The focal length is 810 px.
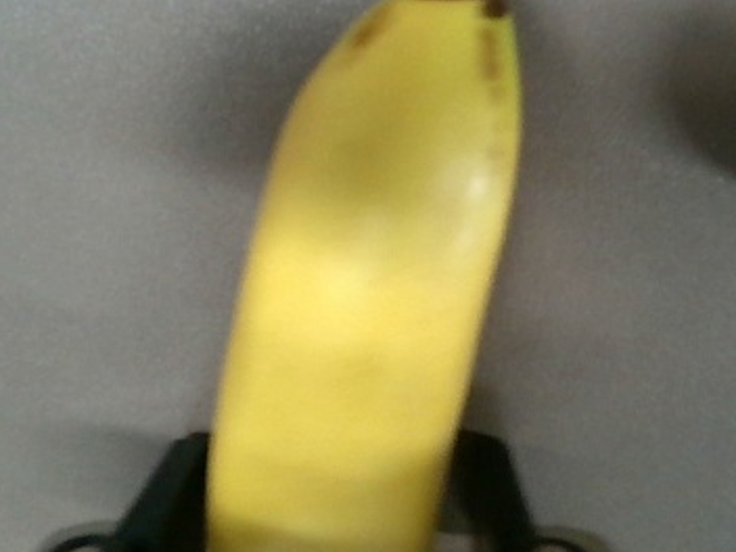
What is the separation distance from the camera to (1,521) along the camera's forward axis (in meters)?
0.170

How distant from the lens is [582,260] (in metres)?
0.145

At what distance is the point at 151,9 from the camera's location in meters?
0.138

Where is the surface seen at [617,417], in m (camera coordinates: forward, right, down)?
(0.154, 0.047, 0.026)

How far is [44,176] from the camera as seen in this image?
0.486 feet

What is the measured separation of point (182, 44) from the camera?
0.139m

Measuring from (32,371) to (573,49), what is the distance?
0.118m

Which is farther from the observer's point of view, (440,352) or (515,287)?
(515,287)

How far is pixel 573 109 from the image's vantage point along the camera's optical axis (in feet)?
0.450

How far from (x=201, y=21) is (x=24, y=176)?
0.044 meters

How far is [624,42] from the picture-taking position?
133 mm

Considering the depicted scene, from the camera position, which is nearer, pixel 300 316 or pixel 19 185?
pixel 300 316

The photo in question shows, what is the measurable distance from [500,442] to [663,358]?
34 millimetres

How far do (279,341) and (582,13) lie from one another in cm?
7.4

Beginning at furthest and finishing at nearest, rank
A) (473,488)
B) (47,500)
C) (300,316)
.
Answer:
1. (47,500)
2. (473,488)
3. (300,316)

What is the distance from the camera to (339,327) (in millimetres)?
117

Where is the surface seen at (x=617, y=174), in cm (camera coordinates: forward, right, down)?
(14.0, 4.4, -1.8)

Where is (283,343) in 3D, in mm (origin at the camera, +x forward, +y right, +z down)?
(122, -12, 10)

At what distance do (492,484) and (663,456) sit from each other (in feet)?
0.118

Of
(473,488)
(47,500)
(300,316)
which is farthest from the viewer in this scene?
(47,500)

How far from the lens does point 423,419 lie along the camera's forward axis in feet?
0.407

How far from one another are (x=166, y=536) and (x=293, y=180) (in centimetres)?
6.0

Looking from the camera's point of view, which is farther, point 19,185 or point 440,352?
point 19,185
